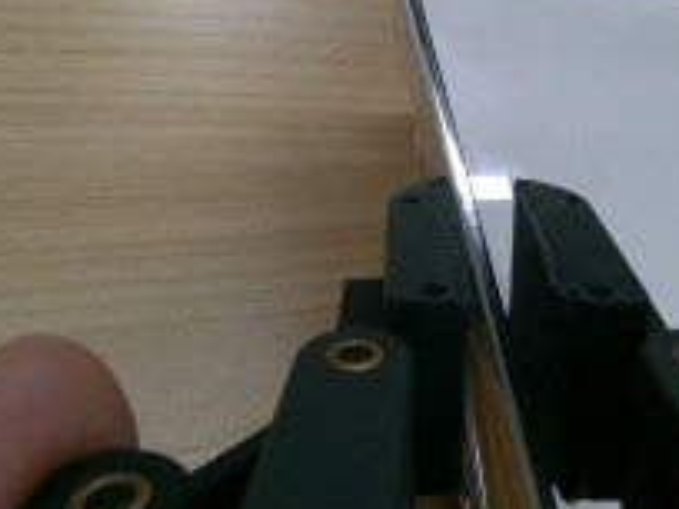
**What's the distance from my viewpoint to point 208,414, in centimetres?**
12.2cm

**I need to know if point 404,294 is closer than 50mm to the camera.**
No

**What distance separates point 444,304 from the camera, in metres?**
0.073m

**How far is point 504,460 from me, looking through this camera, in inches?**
3.1in

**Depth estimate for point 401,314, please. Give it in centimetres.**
7.4cm

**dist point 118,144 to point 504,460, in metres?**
0.101m

